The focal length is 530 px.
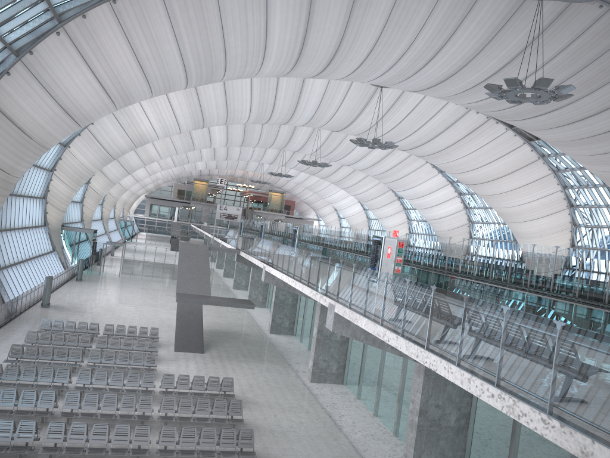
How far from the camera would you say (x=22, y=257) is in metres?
35.5

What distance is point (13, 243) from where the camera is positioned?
33.8m

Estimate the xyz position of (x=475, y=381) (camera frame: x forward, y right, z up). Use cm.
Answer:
(732, 236, -211)

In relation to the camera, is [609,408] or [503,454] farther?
[503,454]

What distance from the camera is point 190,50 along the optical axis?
26.1 metres

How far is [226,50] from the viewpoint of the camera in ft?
88.6

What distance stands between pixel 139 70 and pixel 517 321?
24.1 meters

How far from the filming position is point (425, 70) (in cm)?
3131

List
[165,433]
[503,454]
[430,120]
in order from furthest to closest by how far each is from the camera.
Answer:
[430,120] > [165,433] > [503,454]

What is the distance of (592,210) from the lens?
161 feet

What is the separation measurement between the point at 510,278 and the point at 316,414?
8.54 metres

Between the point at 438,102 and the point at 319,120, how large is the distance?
429 inches

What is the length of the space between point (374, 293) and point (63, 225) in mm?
46413

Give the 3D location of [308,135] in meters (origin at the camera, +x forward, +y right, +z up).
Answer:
(63.94, 0.47, 11.36)

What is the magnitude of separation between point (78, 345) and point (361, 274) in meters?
16.0

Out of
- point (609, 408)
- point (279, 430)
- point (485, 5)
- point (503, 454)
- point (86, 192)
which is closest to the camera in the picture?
point (609, 408)

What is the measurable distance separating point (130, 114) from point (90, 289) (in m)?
13.9

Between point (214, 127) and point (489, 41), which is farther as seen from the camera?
point (214, 127)

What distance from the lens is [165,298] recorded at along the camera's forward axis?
135 ft

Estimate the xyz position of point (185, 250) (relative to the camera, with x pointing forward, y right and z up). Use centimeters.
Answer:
(2982, -674, -123)

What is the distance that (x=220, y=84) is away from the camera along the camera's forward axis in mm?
41732

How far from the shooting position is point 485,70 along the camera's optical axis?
101 feet

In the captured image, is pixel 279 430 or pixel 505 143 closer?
pixel 279 430
